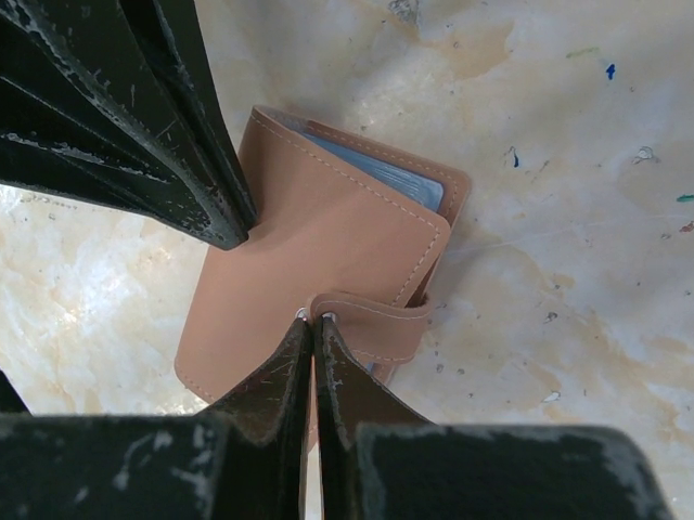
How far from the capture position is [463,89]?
0.147 metres

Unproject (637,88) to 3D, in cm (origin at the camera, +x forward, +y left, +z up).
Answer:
(13.6, -8.2, 4.9)

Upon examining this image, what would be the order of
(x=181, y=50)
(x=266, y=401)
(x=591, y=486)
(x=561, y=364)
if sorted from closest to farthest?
1. (x=591, y=486)
2. (x=266, y=401)
3. (x=181, y=50)
4. (x=561, y=364)

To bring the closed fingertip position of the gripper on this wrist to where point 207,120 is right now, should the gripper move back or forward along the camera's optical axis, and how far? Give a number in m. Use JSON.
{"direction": "back", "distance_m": 0.032}

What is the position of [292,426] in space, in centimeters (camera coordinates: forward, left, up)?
(6.9, 0.8, -2.5)

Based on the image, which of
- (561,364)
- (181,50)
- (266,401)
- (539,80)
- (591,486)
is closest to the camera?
(591,486)

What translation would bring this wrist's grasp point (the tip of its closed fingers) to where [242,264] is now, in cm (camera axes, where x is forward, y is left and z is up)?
(0.9, 2.5, 2.0)

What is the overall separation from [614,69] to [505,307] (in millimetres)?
78

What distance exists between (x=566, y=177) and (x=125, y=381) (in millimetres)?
207

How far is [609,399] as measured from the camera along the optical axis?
16.1cm

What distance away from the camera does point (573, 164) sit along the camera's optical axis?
0.145 meters

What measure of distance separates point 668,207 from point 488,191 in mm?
51

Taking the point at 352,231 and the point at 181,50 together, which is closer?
the point at 181,50

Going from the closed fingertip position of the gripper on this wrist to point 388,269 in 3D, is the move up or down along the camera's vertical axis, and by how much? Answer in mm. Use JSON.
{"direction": "up", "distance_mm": 19}

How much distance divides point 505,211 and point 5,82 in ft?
0.459

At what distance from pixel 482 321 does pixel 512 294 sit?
1.4 cm

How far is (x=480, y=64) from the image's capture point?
0.473ft

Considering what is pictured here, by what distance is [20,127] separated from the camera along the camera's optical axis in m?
0.101

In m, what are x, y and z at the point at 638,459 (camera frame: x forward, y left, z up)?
(0.033, -0.020, -0.014)

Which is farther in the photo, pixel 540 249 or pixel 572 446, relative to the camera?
pixel 540 249

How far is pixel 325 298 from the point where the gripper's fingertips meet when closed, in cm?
1.1

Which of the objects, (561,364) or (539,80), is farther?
(561,364)

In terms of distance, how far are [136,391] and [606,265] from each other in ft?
0.674

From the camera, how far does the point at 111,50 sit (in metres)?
0.081

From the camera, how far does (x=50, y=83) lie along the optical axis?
0.325 feet

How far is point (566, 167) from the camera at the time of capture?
14.6 cm

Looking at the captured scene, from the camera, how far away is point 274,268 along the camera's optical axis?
0.155 metres
